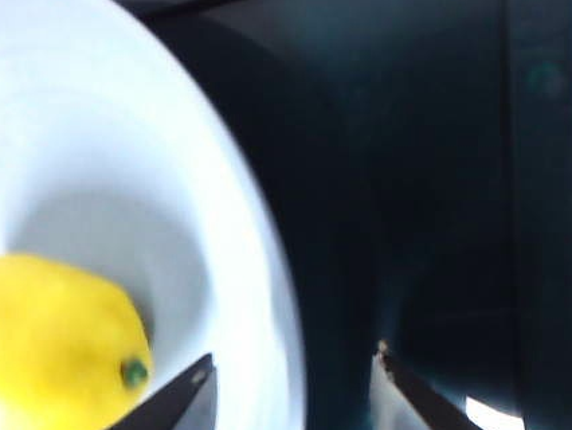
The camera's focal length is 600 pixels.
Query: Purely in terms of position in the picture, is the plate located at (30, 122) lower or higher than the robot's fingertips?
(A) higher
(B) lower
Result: (A)
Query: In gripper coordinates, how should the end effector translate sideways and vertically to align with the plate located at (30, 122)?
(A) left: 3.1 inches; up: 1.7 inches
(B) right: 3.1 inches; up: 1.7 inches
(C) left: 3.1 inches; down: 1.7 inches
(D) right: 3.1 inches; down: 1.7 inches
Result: (A)
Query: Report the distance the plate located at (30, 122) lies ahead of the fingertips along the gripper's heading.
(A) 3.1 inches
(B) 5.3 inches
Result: (A)
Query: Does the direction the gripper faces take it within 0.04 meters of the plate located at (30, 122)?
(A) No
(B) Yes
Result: (A)
